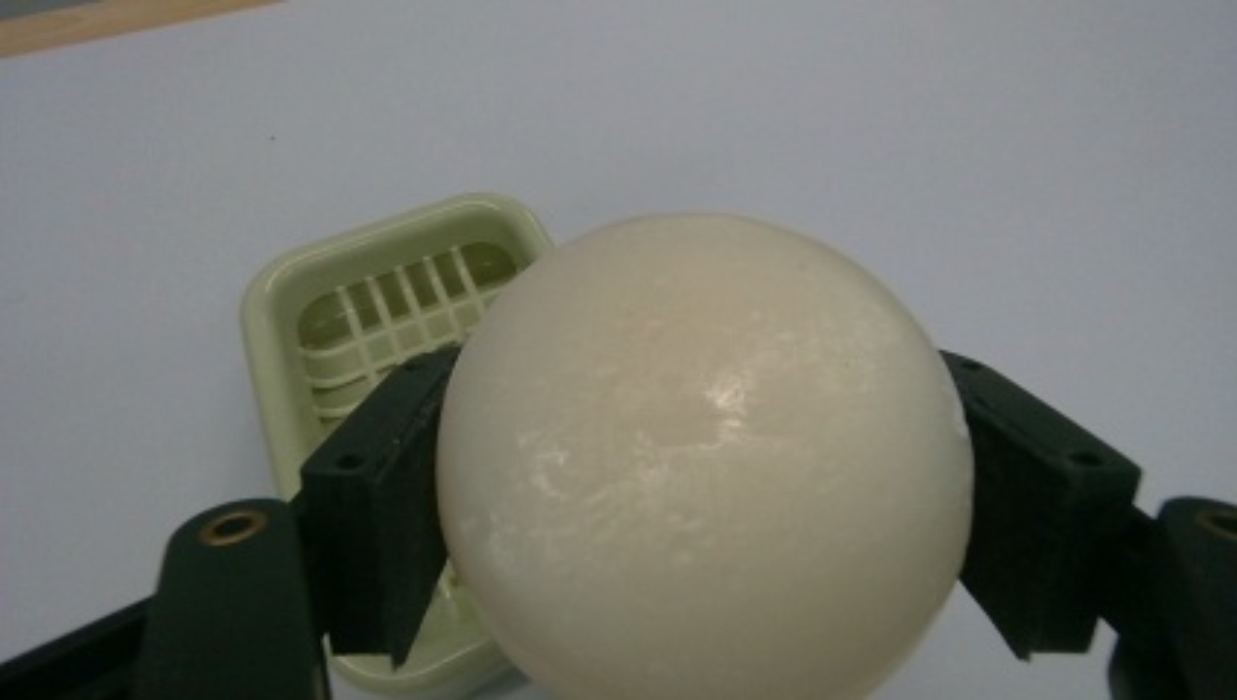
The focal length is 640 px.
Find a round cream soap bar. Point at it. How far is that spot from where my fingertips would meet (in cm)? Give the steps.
Where the fingertips would meet: pixel (672, 392), depth ≈ 11.4 cm
Round cream soap bar: pixel (707, 444), depth ≈ 6.5 cm
Forward = object depth - fingertip depth = 6.5 - 11.4 = -4.9 cm
Right of the fingertips ≈ -0.1 cm
Down from the fingertips ≈ 0.2 cm
Distance = sqrt(forward^2 + right^2 + down^2) = sqrt((-4.9)^2 + (-0.1)^2 + 0.2^2) = 4.9 cm
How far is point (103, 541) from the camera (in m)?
0.166
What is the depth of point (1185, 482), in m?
0.184
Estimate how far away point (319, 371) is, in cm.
17.4
